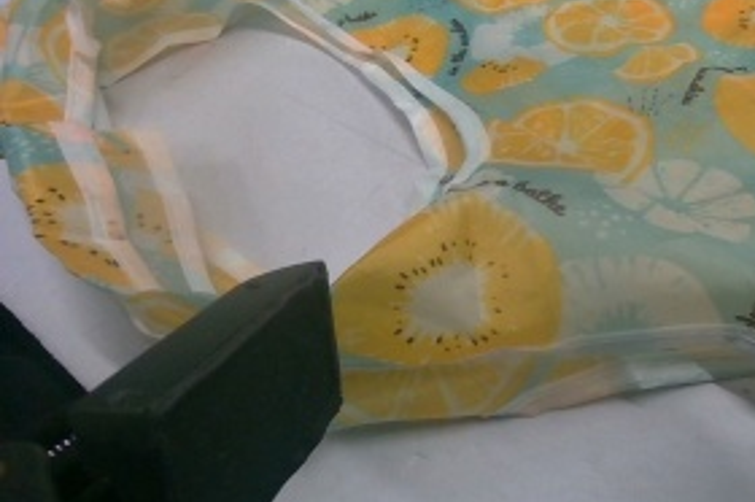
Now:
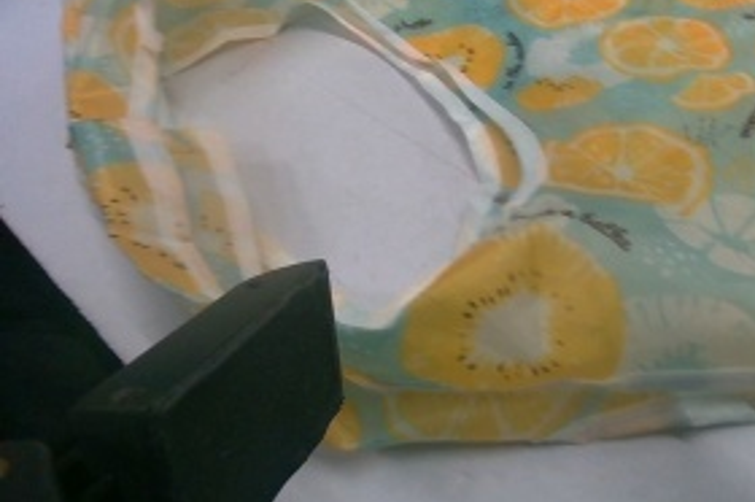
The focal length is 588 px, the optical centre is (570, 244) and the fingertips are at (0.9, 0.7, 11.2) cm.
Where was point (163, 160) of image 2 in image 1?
[94, 161]
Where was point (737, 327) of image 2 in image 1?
[675, 284]
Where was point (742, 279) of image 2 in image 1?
[679, 236]
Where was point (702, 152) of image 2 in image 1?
[645, 121]
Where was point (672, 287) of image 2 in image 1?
[608, 248]
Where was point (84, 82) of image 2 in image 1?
[16, 91]
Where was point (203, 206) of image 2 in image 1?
[139, 205]
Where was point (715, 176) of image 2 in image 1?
[658, 143]
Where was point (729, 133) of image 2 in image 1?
[671, 101]
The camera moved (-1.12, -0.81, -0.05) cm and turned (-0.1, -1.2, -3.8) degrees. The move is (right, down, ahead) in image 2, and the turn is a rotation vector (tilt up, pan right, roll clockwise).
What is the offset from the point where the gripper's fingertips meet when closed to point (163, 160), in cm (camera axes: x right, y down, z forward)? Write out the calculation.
In image 1: (94, 161)
Lens distortion: small
Without the rotation = (94, 161) rotated by (0.1, 1.2, 3.8) degrees = (120, 131)
Shift in x = 120 - 163 = -43 px
Pixels from centre = 120 - 570 = -450 px
Depth = (focal length * move right - pixels from centre * move ahead) / shift = (588 * (-1.12) - (-450) * (-0.05)) / (-43) = (-658.56 - 22.5) / (-43) = -681.06 / (-43) = 15.8 cm
Right of the camera = (x - centre x) * depth / focal length = (163 - 570) * 15.8 / 588 = -10.9 cm
Down from the camera = (y - centre y) * depth / focal length = (160 - 244) * 15.8 / 588 = -2.3 cm
Offset = (right, down, depth) - fingertips = (-10.9, -2.3, 15.8) - (0.9, 0.7, 11.2) = (-11.8, -3.0, 4.6) cm
Between the fingers? no
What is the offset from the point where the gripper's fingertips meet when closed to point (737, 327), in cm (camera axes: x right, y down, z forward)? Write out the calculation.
In image 1: (675, 284)
Lens distortion: small
Without the rotation = (675, 284) rotated by (0.1, 1.2, 3.8) degrees = (685, 290)
Shift in x = 685 - 737 = -52 px
Pixels from centre = 685 - 570 = 115 px
Depth = (focal length * move right - pixels from centre * move ahead) / shift = (588 * (-1.12) - 115 * (-0.05)) / (-52) = (-658.56 - (-5.75)) / (-52) = -652.81 / (-52) = 12.6 cm
Right of the camera = (x - centre x) * depth / focal length = (737 - 570) * 12.6 / 588 = 3.6 cm
Down from the camera = (y - centre y) * depth / focal length = (327 - 244) * 12.6 / 588 = 1.8 cm
Offset = (right, down, depth) - fingertips = (3.6, 1.8, 12.6) - (0.9, 0.7, 11.2) = (2.7, 1.1, 1.4) cm
Between the fingers? maybe
